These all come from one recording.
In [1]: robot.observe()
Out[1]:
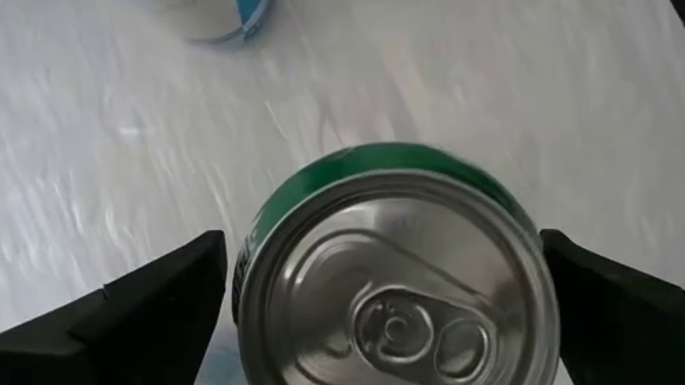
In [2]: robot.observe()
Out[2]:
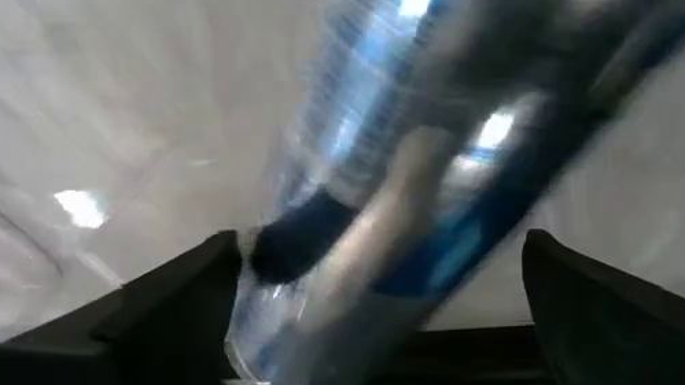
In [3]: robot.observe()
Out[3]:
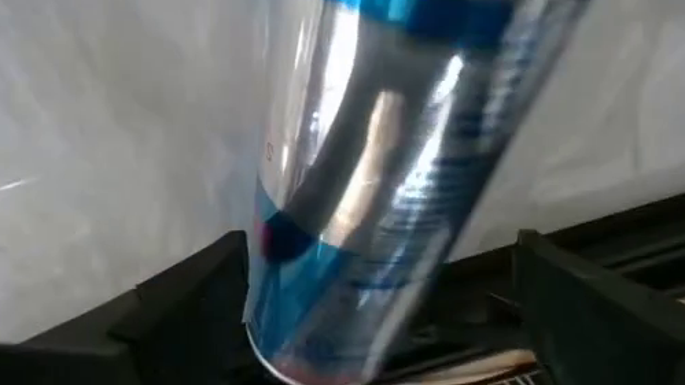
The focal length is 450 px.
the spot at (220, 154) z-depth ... 14 cm
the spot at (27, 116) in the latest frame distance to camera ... 11 cm
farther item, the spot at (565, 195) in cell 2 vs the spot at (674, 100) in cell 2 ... the spot at (565, 195) in cell 2
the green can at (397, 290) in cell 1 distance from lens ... 8 cm
